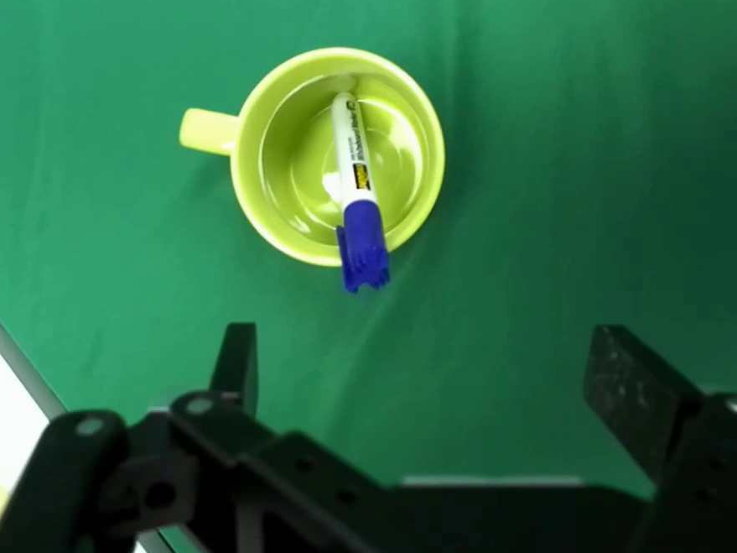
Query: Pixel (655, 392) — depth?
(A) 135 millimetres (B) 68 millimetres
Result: (A) 135 millimetres
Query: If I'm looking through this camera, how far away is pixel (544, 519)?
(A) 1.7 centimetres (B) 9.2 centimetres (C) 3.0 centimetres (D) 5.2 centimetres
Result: (B) 9.2 centimetres
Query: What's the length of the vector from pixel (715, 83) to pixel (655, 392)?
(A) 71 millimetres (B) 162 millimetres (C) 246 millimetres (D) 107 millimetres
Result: (C) 246 millimetres
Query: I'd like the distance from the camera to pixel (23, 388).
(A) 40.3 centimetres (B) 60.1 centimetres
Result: (A) 40.3 centimetres
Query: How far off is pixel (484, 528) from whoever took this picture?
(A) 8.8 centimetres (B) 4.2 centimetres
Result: (A) 8.8 centimetres
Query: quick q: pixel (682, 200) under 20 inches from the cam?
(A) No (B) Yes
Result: (B) Yes
